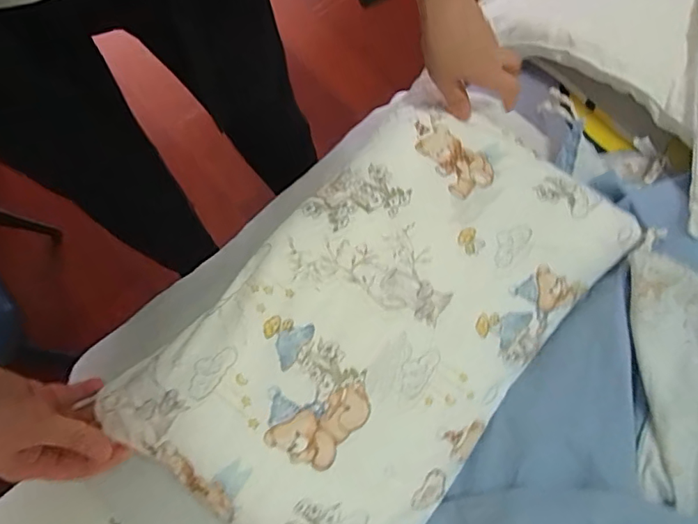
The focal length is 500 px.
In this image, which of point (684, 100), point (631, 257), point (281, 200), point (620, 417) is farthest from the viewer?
point (281, 200)

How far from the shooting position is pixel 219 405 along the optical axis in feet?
1.36

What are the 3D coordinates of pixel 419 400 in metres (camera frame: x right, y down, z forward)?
(0.063, 0.121, 0.426)

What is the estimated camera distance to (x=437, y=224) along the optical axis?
0.47m

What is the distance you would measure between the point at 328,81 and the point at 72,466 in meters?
1.22

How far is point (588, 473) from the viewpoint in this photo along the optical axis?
1.308 ft

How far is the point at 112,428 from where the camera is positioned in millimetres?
428

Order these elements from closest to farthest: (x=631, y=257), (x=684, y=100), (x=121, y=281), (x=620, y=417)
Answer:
1. (x=620, y=417)
2. (x=631, y=257)
3. (x=684, y=100)
4. (x=121, y=281)

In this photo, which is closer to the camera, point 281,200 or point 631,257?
point 631,257

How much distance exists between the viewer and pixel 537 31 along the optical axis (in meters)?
0.59

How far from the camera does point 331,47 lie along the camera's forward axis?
4.690 ft

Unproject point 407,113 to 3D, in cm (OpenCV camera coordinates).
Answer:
(6.3, -15.1, 51.1)

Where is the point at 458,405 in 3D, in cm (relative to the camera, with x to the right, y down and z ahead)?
(9.8, 12.8, 42.9)

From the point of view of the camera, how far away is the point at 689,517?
378mm

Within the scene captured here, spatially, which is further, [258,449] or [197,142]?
[197,142]

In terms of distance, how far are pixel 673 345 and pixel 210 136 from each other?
1084 mm

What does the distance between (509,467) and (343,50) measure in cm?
124.7

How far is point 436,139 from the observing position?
49.8cm

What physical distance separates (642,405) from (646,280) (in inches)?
4.52

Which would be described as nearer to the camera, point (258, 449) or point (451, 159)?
point (258, 449)

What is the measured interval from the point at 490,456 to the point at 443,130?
32.4 cm

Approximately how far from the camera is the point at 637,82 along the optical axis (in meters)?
0.51

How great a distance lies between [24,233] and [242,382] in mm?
944
